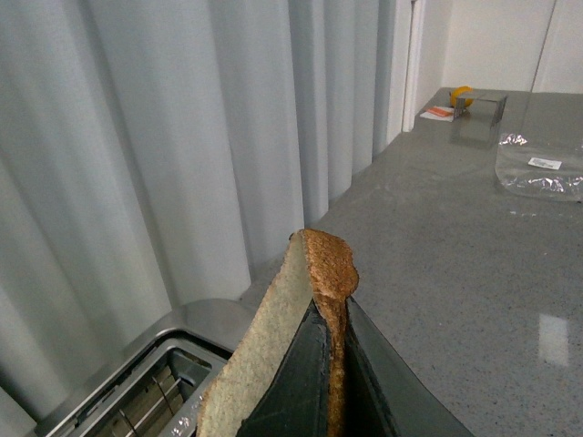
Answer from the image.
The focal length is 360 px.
Question: depth from camera for pixel column 99, row 128
Answer in a sentence.
Answer: The distance between the lens and pixel column 99, row 128 is 30.0cm.

Question: depth from camera for pixel column 374, row 167
Answer in a sentence.
Answer: The distance between the lens and pixel column 374, row 167 is 85.1cm.

Question: depth from camera for pixel column 5, row 123
Answer in a sentence.
Answer: The distance between the lens and pixel column 5, row 123 is 28.2cm.

Question: depth from camera for pixel column 294, row 139
Answer in a sentence.
Answer: The distance between the lens and pixel column 294, row 139 is 55.0cm.

Question: depth from camera for pixel column 156, row 30
Answer in a sentence.
Answer: The distance between the lens and pixel column 156, row 30 is 34.8cm.

Question: depth from camera for pixel column 303, row 18
Answer in a sentence.
Answer: The distance between the lens and pixel column 303, row 18 is 52.3cm.

